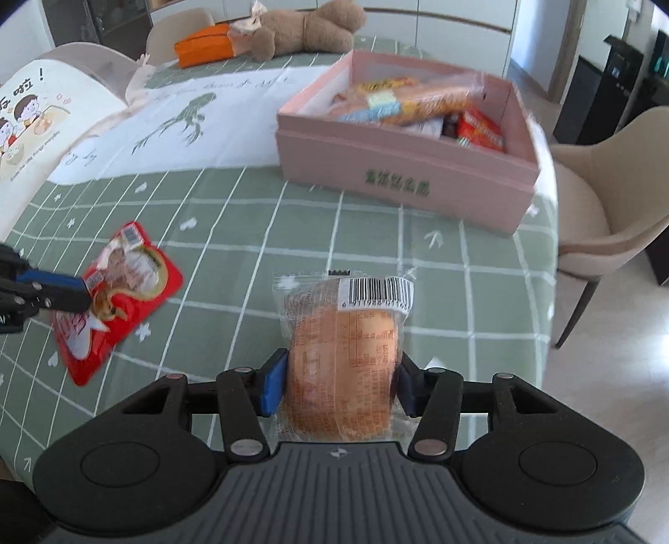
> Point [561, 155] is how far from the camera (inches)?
30.9
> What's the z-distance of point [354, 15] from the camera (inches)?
16.0
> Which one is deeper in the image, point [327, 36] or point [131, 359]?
point [327, 36]
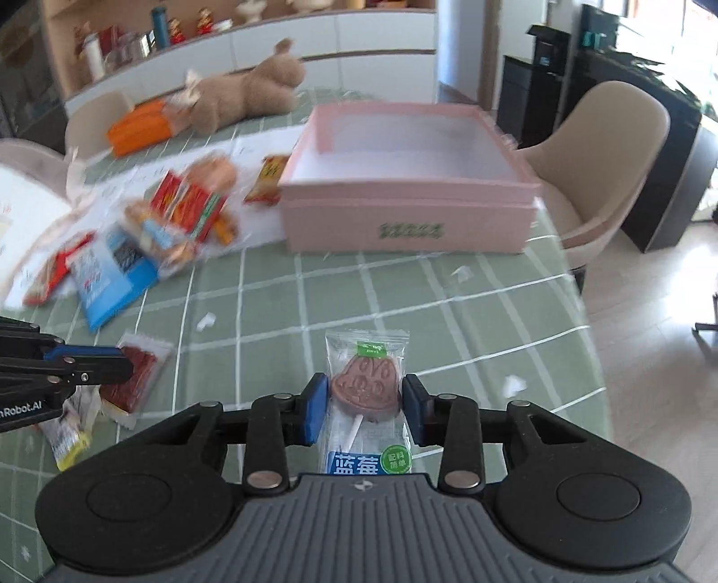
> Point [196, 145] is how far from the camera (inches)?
18.4
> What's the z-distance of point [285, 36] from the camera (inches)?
37.6
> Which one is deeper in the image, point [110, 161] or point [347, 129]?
point [110, 161]
